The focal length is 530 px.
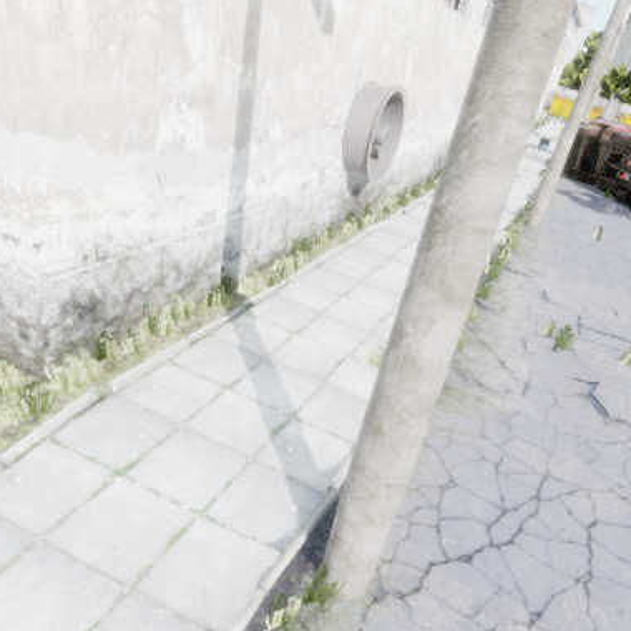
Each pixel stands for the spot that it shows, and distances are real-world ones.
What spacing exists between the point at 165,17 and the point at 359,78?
20.7 feet

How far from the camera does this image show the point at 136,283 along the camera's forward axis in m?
7.72

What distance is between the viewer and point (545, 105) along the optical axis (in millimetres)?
57496

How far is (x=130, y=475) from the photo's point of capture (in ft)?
18.7

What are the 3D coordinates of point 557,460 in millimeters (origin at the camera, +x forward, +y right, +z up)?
(7108, 3471, -2087)

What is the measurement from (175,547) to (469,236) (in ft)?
12.9

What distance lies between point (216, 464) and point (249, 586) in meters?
1.69

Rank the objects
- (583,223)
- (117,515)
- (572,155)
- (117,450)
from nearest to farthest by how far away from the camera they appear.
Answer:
(117,515), (117,450), (583,223), (572,155)

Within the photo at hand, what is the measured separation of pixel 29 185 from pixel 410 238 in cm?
1059

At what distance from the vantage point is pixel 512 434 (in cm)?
750

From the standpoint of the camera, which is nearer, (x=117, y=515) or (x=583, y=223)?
(x=117, y=515)

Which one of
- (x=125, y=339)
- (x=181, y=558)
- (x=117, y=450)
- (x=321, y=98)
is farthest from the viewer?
(x=321, y=98)

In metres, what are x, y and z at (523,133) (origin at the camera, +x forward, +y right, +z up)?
(2.91, 1.14, 0.96)

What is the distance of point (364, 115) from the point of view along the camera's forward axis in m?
12.1

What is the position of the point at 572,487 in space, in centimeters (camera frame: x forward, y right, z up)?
(664, 348, -233)

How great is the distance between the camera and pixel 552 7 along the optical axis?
2631 millimetres

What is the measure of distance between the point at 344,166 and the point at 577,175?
22.7 metres

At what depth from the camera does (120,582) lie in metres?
4.59

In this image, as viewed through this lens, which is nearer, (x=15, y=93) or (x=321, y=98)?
(x=15, y=93)

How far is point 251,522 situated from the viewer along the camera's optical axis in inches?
211

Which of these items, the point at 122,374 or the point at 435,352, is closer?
the point at 435,352

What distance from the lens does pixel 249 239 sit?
400 inches

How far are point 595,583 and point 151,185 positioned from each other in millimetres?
7205
